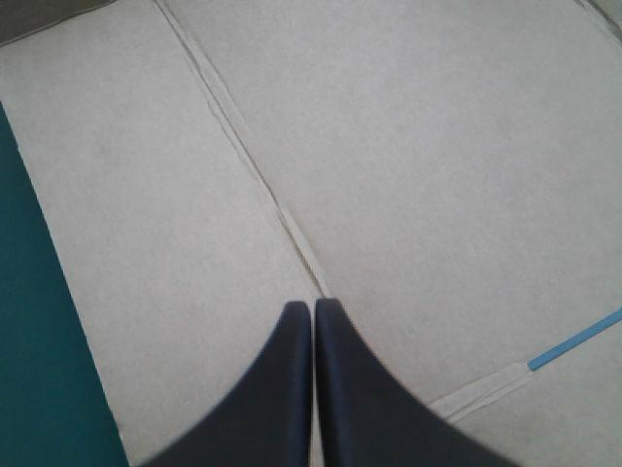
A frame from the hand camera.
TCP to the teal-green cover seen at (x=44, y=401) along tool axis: 0.082 m
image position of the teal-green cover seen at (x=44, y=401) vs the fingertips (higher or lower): lower
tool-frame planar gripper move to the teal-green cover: 0.124 m left, 0.093 m down
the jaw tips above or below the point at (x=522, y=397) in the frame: above
